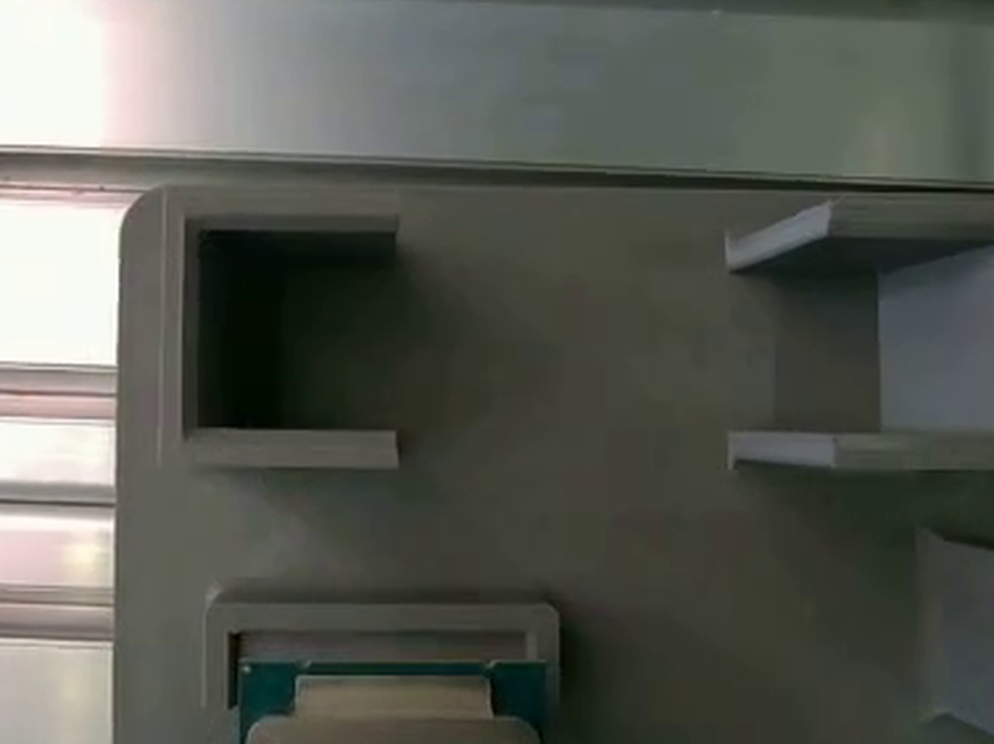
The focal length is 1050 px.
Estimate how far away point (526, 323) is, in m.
0.18
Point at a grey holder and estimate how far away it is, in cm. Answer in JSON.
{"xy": [937, 283], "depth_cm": 16.6}
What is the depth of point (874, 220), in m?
0.15
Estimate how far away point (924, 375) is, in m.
0.17
